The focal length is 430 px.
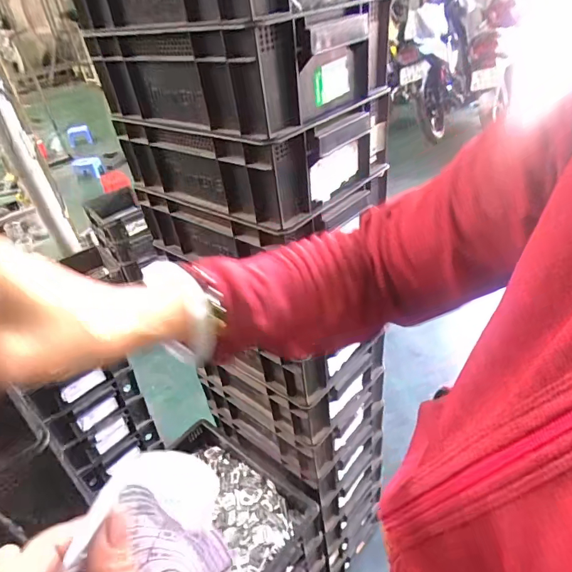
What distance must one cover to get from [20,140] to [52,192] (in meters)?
0.26

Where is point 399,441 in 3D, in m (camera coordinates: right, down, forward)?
(0.389, 0.530, 1.483)

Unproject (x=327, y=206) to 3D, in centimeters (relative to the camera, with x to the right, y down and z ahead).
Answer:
(5.3, -10.3, 56.3)

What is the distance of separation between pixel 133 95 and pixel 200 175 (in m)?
0.14

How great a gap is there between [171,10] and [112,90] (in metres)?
0.15

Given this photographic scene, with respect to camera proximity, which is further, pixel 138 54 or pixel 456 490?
pixel 138 54

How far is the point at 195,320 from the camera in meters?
0.26

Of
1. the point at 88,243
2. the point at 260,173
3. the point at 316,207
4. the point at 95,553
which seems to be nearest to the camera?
the point at 95,553

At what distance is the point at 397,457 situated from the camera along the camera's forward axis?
4.720 ft

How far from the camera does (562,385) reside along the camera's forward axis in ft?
0.63

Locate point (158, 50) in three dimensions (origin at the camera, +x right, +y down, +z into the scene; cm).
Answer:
(-14.8, -27.4, 50.6)

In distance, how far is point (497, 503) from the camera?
0.20m

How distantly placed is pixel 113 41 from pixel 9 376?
50.6 cm

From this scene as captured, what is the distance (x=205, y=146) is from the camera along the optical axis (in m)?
0.53

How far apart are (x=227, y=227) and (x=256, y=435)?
0.52 m

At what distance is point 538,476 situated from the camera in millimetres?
195

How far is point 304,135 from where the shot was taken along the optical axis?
1.593 ft

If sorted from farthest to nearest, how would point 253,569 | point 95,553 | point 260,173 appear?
1. point 253,569
2. point 260,173
3. point 95,553

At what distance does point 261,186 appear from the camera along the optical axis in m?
0.50

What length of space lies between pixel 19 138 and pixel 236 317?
222.4cm

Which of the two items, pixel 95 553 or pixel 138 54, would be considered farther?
pixel 138 54

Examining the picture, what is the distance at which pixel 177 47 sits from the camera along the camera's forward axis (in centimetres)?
48.2

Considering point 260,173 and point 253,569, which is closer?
point 260,173
